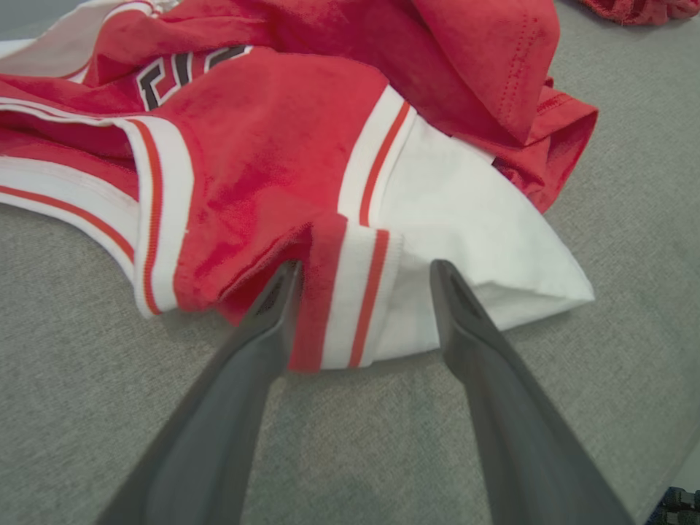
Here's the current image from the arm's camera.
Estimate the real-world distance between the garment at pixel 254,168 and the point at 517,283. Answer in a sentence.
It comes to 10.3 centimeters.
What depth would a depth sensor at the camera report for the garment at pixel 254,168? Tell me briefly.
Approximately 12.1 centimeters.
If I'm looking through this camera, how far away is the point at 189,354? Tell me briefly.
Roughly 13.7 centimeters.
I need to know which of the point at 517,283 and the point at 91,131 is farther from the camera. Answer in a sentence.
The point at 91,131 sits farther back.
